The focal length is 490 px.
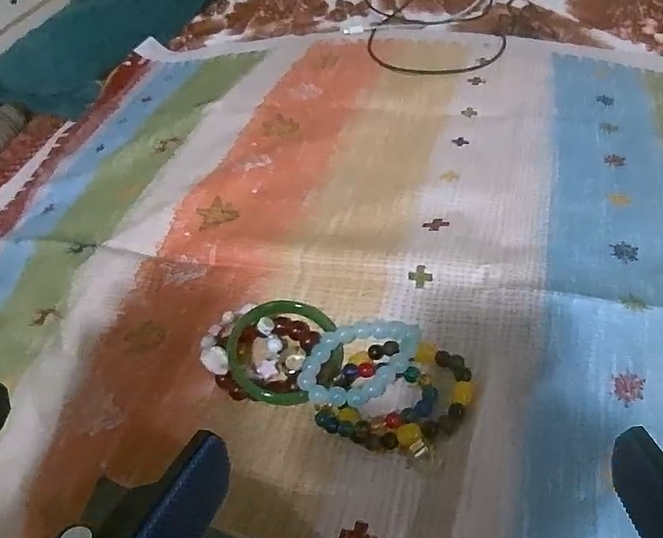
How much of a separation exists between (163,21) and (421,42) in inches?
19.72

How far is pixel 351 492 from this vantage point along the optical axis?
0.818ft

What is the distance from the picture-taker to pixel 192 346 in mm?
338

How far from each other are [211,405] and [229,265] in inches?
4.71

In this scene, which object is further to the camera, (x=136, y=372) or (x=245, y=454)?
(x=136, y=372)

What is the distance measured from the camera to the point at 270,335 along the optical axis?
0.33m

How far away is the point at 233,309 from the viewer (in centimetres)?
35.4

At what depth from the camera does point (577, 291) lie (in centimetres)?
29.1

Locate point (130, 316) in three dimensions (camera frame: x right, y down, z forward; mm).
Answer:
(-164, 35, 368)

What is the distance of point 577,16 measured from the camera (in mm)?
589

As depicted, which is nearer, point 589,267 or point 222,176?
point 589,267

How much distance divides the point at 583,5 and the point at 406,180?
0.50 meters

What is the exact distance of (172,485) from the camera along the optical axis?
0.09 meters

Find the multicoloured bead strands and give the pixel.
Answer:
[406,406]

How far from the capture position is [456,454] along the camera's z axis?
24.6 cm

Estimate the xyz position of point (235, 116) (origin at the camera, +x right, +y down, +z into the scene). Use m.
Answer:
(-0.117, -0.177, 0.544)

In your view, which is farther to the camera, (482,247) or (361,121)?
(361,121)

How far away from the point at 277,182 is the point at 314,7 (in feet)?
1.55
